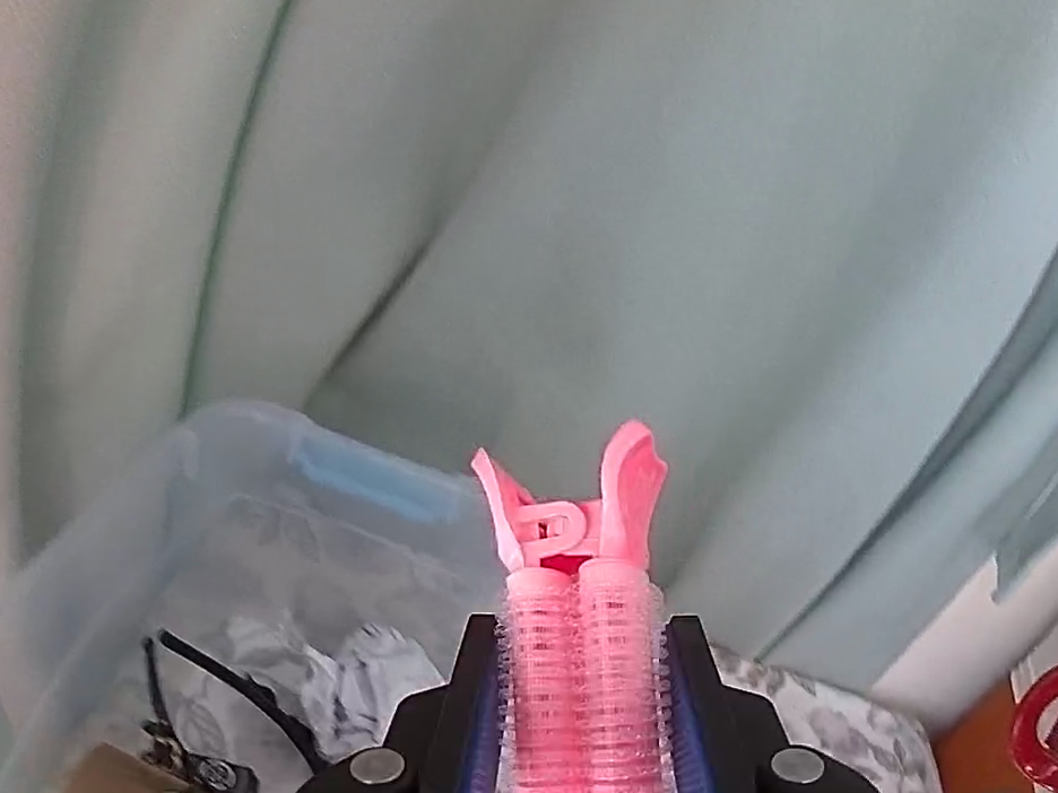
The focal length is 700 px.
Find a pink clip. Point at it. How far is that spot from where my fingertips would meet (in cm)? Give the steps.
Where the fingertips would meet: pixel (572, 640), depth ≈ 13.1 cm
Pink clip: pixel (538, 536), depth ≈ 11.7 cm
Forward = object depth - fingertip depth = 11.7 - 13.1 = -1.4 cm
Right of the fingertips ≈ -0.6 cm
Down from the fingertips ≈ -2.2 cm
Straight-line distance = √(forward² + right² + down²) = √((-1.4)² + (-0.6)² + (-2.2)²) = 2.7 cm
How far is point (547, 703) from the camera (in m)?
0.106
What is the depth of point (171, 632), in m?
0.391
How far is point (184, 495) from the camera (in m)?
0.343
